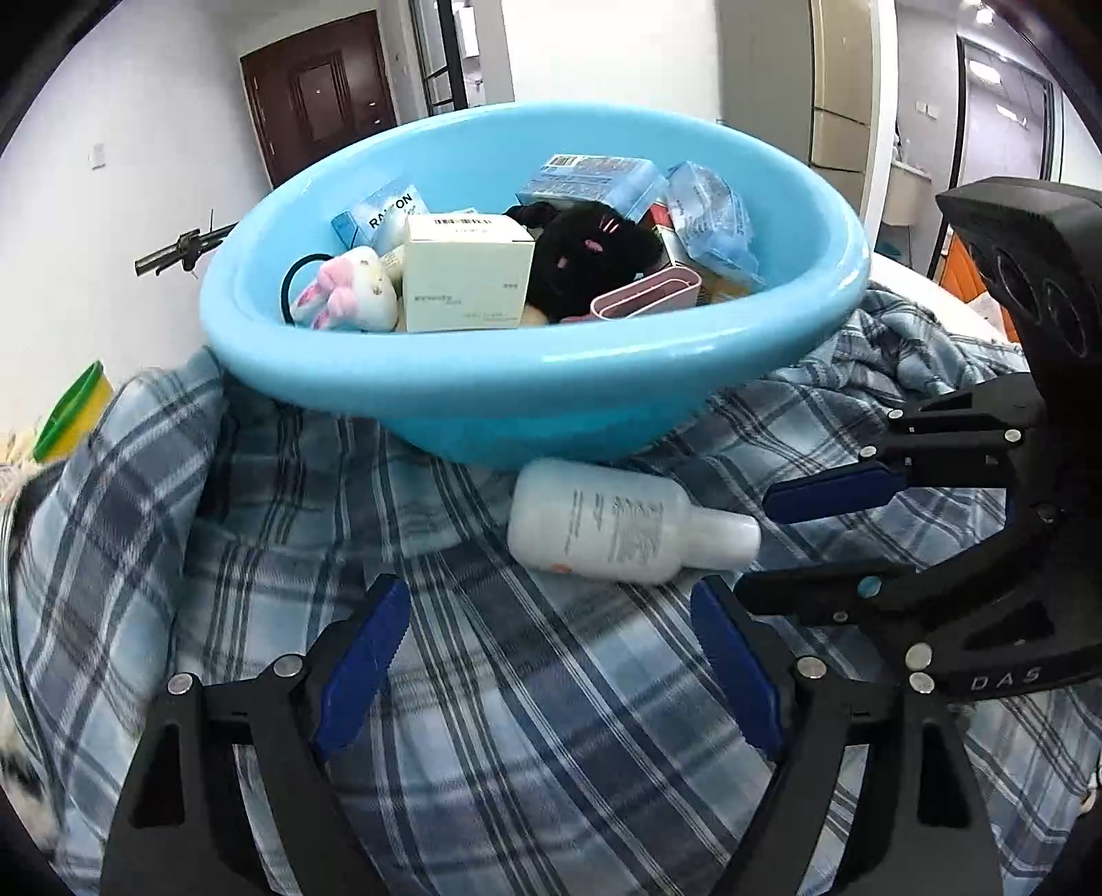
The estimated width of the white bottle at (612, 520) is 3.8 cm.
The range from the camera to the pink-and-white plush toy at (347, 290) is 15.6 cm.
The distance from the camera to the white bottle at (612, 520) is 13.8 cm.
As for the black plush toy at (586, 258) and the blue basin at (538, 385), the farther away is the black plush toy.
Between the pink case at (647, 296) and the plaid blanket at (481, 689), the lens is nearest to the plaid blanket.
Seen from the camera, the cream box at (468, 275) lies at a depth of 15.5 cm.
